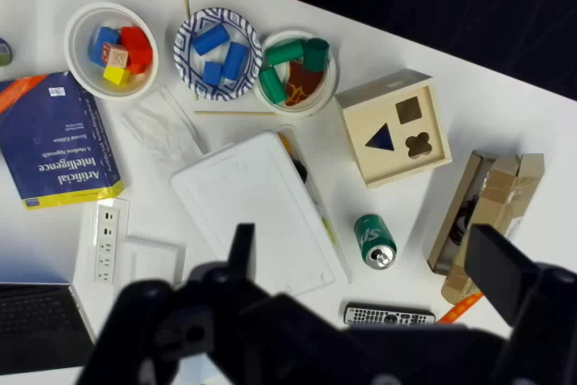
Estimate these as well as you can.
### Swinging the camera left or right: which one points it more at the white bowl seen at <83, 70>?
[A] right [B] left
B

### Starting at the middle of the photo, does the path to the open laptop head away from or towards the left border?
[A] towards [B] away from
A

